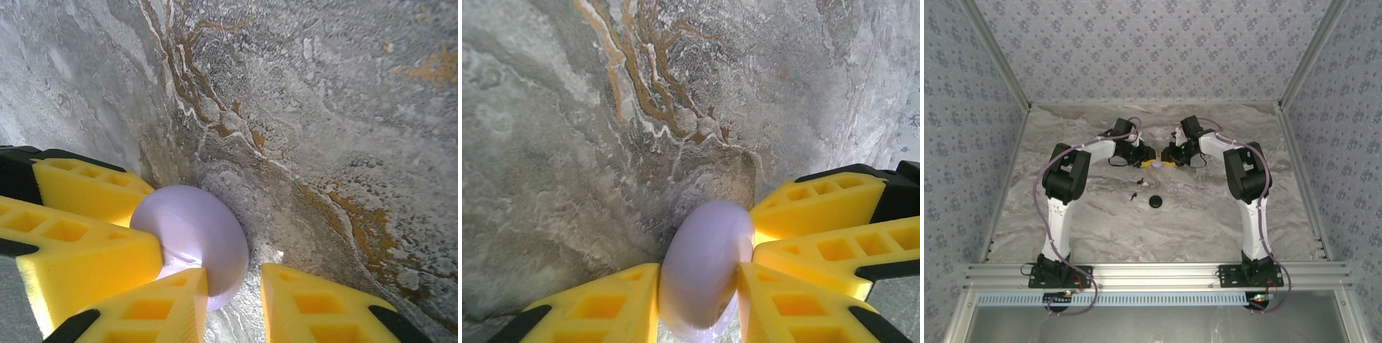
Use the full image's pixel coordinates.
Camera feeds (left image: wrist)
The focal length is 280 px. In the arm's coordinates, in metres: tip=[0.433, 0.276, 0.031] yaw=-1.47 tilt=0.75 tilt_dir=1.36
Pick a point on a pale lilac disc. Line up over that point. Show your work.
Pale lilac disc: at (193, 229)
Spot straight below the gripper: (234, 276)
Offset right in the image ≈ -0.013 m
Offset up in the image ≈ 0.015 m
Image right, in the arm's axes = (cos(yaw), sin(yaw)) = (cos(-1.47), sin(-1.47)) = (0.101, -0.995)
Image up, in the arm's axes = (-sin(yaw), cos(yaw)) = (0.995, 0.101)
Move = offset right * image right + offset up * image up = -0.013 * (0.101, -0.995) + 0.015 * (0.995, 0.101) = (0.014, 0.014) m
Goal = tip + move = (0.433, 0.276) + (0.014, 0.014) = (0.447, 0.290) m
Distance to move = sqrt(0.014^2 + 0.014^2) = 0.01980 m
Lined up to begin with (within 0.02 m)? 0.01980 < 0.02, so yes
